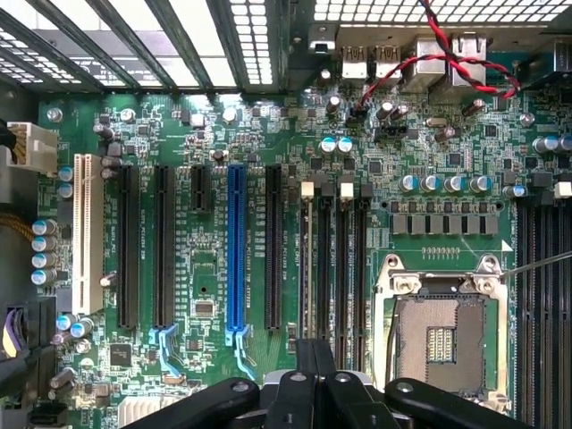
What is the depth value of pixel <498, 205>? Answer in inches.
8 inches.
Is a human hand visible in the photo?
No, there is no human hand in view.
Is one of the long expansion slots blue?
Yes, one of the long slots is blue.
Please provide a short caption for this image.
Robot gripper above a computer motherboard
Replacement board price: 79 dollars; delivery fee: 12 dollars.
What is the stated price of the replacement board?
The stated price of the replacement board is 79 dollars.
